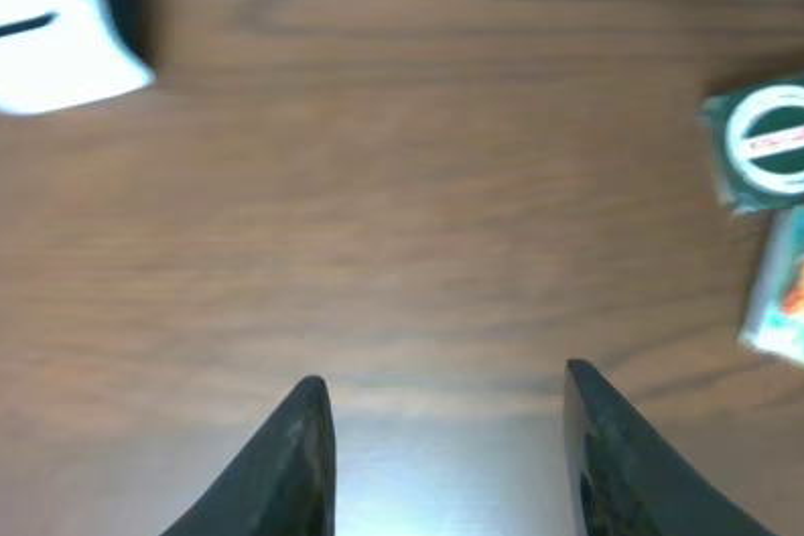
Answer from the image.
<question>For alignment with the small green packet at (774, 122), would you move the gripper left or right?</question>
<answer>right</answer>
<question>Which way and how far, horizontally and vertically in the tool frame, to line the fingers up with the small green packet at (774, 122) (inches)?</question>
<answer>7.0 right and 1.7 down</answer>
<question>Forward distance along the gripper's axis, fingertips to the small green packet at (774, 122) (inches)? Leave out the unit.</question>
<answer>10.0</answer>
